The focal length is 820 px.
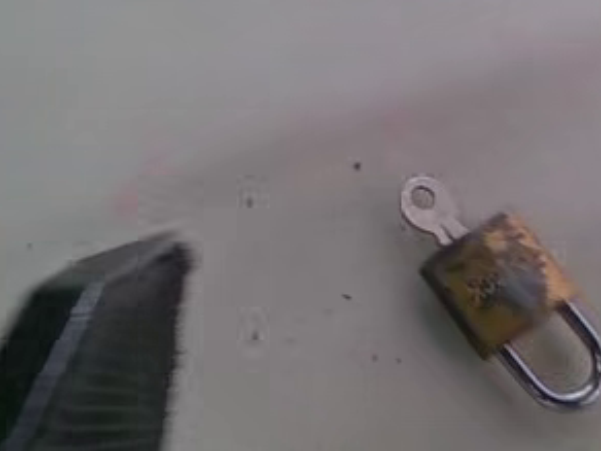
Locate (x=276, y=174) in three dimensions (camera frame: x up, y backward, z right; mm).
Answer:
(11, -178, -5)

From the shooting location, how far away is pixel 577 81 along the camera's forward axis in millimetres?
193

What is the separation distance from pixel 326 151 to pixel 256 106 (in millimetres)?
19

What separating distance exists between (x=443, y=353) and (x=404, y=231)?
28mm

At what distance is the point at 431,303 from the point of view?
0.561 feet

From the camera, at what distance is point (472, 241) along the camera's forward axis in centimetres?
16.5

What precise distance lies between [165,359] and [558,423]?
0.10 m

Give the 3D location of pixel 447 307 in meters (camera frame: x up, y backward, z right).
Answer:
(-0.017, -0.166, 0.030)

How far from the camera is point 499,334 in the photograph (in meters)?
0.16

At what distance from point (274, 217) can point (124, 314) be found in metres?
0.10

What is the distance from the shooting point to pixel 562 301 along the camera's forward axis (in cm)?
16.0

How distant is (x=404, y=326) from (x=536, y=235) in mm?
37

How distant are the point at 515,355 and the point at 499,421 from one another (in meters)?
0.01

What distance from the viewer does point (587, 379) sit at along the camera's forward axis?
160mm

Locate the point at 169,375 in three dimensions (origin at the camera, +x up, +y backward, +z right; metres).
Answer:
(-0.017, -0.096, -0.015)

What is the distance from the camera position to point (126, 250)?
9.5cm

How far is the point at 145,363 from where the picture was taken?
86mm

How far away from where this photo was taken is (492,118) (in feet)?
0.62
